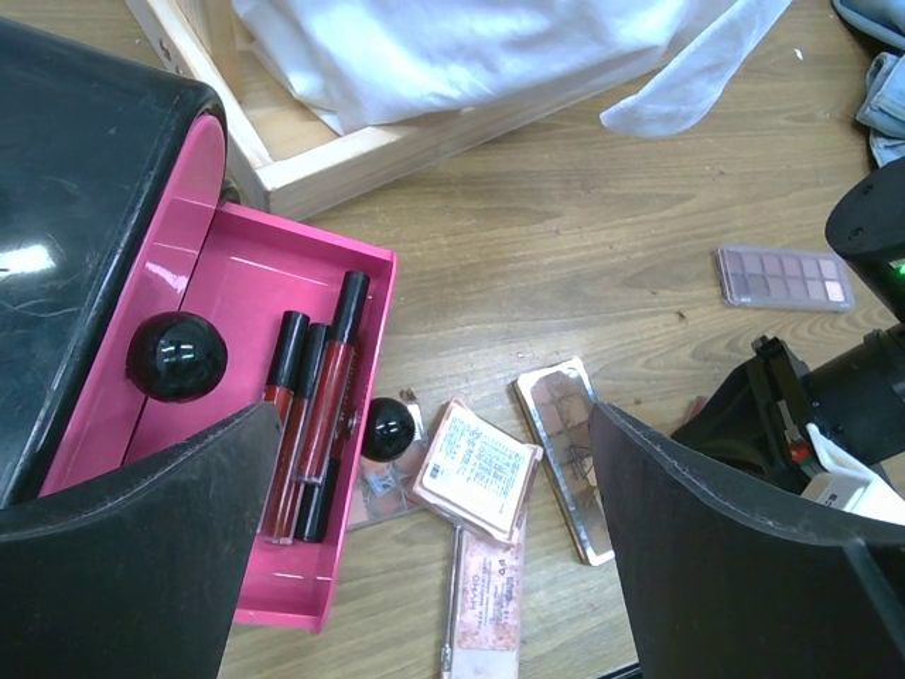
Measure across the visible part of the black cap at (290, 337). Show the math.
Physical size ~ 3.6 cm
Endpoints: (278, 385), (297, 311)
Apparent size = sqrt((297 - 278)**2 + (385 - 311)**2) = 76 px
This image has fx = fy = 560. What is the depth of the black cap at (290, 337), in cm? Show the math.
Distance = focal length * physical size / apparent size = 560 * 3.6 / 76 = 26.5 cm
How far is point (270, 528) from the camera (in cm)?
24.4
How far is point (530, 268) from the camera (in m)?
0.410
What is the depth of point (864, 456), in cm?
28.0
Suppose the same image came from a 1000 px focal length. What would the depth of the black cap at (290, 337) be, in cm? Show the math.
Distance = focal length * physical size / apparent size = 1000 * 3.6 / 76 = 47.4 cm
